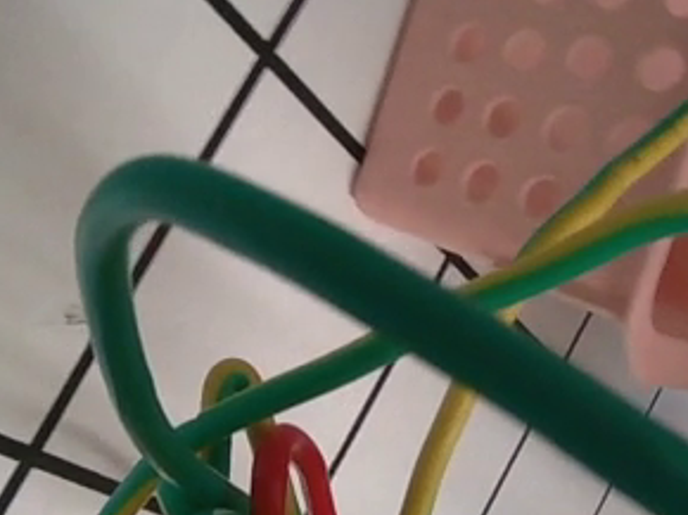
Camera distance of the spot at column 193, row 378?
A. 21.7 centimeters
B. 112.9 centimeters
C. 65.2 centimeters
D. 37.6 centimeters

A

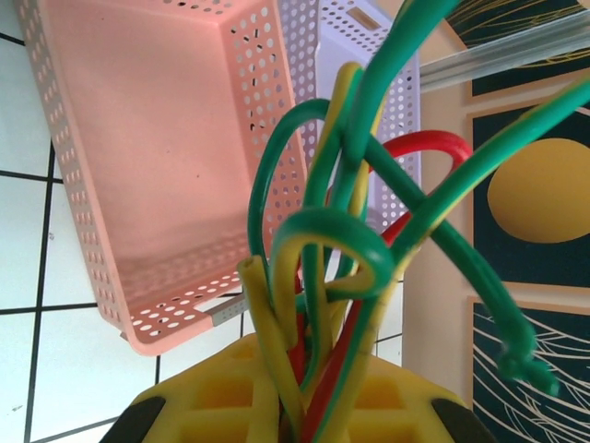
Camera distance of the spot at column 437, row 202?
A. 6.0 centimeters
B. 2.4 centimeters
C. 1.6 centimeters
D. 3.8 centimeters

A

